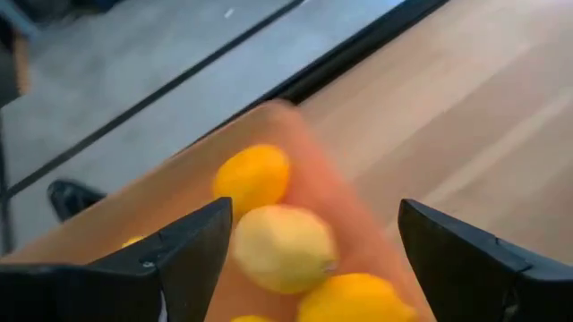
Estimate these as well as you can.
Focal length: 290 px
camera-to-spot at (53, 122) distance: 1.72 m
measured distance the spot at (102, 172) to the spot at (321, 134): 1.52 m
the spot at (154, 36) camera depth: 1.88 m
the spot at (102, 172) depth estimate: 1.45 m
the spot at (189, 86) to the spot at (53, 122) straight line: 0.89 m
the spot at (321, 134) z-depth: 0.28 m
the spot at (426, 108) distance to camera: 0.26 m
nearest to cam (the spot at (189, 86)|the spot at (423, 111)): the spot at (423, 111)
